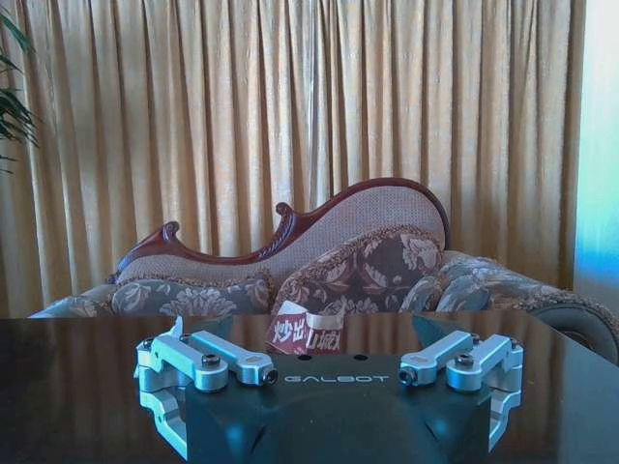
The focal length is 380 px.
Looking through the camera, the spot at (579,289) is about 2.0 m away.
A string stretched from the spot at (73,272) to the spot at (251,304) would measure 1.5 m.
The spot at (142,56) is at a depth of 2.3 m.
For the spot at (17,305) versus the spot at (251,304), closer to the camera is the spot at (251,304).
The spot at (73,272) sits 2.4 m from the camera.
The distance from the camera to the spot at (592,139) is 1.9 m.
